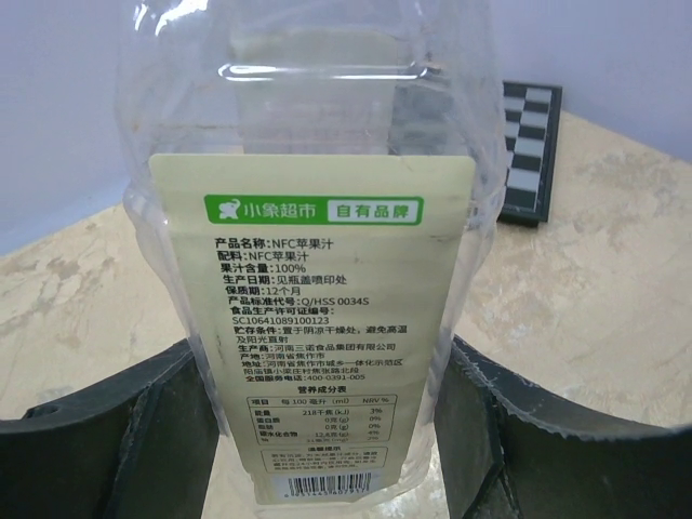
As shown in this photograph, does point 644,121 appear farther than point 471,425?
Yes

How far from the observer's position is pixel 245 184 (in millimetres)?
69

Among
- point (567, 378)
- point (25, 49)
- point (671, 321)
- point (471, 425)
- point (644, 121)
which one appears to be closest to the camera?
point (471, 425)

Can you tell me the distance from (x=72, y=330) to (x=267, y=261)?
0.463 meters

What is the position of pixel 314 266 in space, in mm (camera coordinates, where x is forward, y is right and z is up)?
(78, -7, -1)

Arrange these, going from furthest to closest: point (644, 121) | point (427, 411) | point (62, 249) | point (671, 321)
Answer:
point (644, 121), point (62, 249), point (671, 321), point (427, 411)

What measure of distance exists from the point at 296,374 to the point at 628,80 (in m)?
0.670

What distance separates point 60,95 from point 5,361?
309mm

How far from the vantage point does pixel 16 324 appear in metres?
0.449

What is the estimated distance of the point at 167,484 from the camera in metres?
0.090

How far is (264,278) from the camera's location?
3.13 inches

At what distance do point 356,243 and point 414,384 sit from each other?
0.047m

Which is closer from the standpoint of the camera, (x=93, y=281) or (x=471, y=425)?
(x=471, y=425)

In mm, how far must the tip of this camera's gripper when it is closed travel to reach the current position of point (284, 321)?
62

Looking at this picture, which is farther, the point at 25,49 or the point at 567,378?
the point at 25,49

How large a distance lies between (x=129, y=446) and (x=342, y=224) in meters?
0.054

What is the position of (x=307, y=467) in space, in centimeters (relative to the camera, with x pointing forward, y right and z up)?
(12.9, -1.4, -6.3)

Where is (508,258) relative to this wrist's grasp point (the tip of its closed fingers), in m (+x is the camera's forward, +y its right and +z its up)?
(0.311, 0.178, 0.029)

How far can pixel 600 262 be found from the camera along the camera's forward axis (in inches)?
17.56

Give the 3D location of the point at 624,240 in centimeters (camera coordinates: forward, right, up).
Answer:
(46.3, 30.1, 2.5)

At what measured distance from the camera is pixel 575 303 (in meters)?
0.415

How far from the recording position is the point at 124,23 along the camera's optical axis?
0.496 metres

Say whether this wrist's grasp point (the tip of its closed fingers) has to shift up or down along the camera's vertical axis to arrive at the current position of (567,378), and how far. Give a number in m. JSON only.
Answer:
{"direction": "down", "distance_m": 0.077}

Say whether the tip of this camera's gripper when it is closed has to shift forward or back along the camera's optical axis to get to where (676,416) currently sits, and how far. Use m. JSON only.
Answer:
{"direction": "forward", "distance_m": 0.189}

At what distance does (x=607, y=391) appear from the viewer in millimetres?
355

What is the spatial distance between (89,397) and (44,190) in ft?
1.940

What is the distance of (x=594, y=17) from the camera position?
1.865 feet
